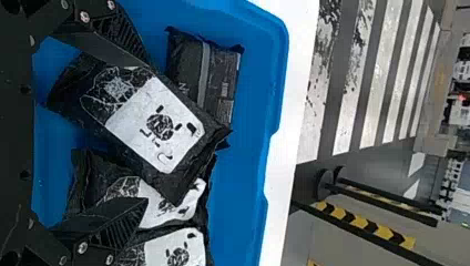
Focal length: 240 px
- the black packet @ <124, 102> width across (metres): 0.07
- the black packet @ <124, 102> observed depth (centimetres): 19
